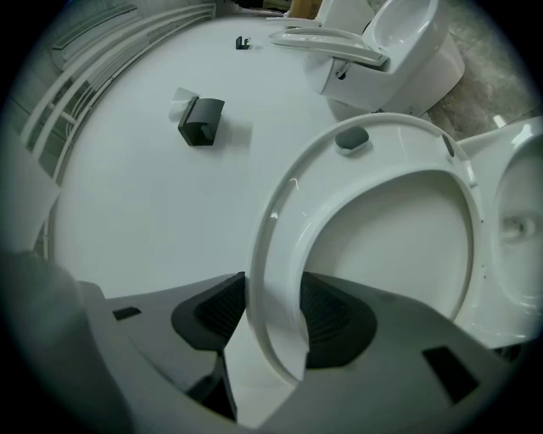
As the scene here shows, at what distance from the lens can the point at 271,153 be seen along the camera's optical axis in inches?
18.34

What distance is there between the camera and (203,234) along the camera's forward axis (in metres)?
0.39

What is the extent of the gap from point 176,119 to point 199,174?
27.8 centimetres

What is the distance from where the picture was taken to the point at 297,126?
0.51m

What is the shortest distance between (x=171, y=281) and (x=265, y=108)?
32.25 inches

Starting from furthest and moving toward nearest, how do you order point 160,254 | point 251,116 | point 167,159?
1. point 251,116
2. point 167,159
3. point 160,254

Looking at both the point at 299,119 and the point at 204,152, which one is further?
the point at 299,119

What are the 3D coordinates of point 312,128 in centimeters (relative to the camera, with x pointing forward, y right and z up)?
(52.0, 17.8, 40.4)

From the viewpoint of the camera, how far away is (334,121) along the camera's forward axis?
1.827 feet

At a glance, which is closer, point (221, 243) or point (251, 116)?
point (221, 243)

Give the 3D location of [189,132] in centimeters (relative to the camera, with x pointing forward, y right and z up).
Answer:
(36.3, -30.7, 29.5)

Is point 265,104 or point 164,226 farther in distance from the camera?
point 265,104

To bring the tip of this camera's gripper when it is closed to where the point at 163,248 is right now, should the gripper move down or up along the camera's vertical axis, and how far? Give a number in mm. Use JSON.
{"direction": "down", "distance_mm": 69}

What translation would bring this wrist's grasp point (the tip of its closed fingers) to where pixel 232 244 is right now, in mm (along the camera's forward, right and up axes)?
(292, -132, -47)

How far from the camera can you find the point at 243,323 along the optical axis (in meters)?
0.35

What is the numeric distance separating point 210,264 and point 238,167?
35.0cm

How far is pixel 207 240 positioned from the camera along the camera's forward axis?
38.8cm

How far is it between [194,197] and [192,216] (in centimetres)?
6.9

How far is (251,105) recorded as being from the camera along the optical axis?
491 millimetres

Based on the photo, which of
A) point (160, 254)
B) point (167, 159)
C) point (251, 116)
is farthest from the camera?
point (251, 116)

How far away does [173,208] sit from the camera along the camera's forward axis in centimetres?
38.3

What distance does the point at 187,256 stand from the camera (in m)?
0.37

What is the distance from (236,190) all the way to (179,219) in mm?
226

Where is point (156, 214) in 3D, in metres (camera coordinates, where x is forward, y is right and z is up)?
(0.369, -0.433, -0.003)

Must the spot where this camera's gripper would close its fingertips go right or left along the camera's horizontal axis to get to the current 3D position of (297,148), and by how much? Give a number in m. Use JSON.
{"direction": "right", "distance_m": 0.101}

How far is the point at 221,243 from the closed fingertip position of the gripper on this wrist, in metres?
0.34

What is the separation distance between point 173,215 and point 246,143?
0.38 m
